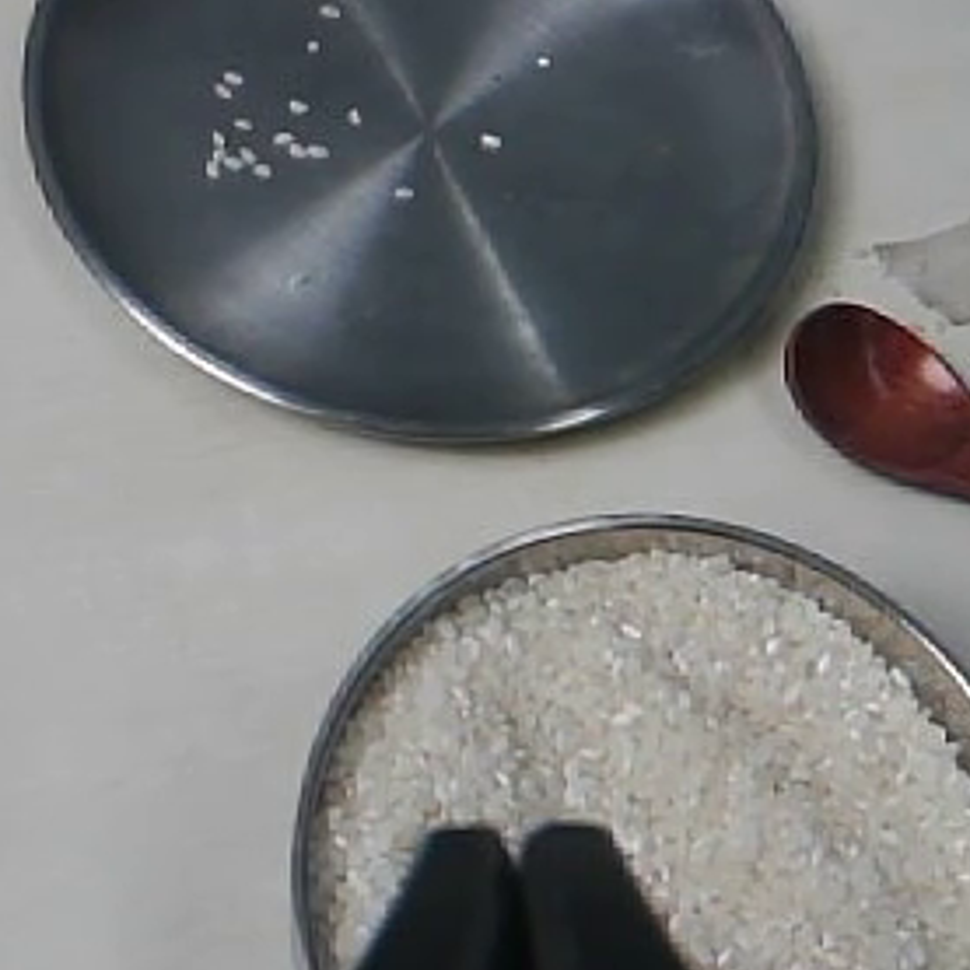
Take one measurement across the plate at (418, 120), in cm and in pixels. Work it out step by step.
Real span ≈ 20.2 cm
Edges: (29, 122), (814, 122)
Span in the image = 814 - 29 = 785 px
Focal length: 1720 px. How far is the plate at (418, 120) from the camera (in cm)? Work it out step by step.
Distance = focal length * real span / span in the image = 1720 * 20.2 / 785 = 44.3 cm
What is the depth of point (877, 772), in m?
0.327
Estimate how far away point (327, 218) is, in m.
0.430
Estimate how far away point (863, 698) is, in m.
0.333
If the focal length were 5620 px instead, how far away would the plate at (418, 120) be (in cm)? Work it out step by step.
Distance = focal length * real span / span in the image = 5620 * 20.2 / 785 = 144.6 cm
